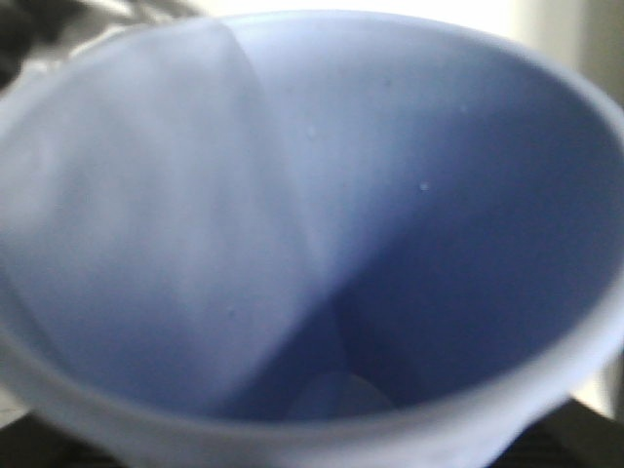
How far away from the viewer does point column 138, row 454 sit (mm)?

approximately 47 millimeters

How far away from the viewer does point column 383, row 292 sit (mm)?

approximately 126 millimeters

How far away from the viewer does point column 320, row 118 sit (mm)?

approximately 111 millimeters

How far away from the viewer does point column 390, row 133 sit (mm)?

approximately 107 millimeters

How far away from the viewer does point column 171, row 353 sit (mm)?

approximately 106 millimeters

How far away from the viewer does point column 138, row 253 sit (mm)?

approximately 99 millimeters

Tell me the distance from the camera to point column 87, row 282. [mm]

approximately 86 millimeters

Kindly provide the distance between point column 171, row 353 and point column 138, row 454. [mm]

approximately 61 millimeters

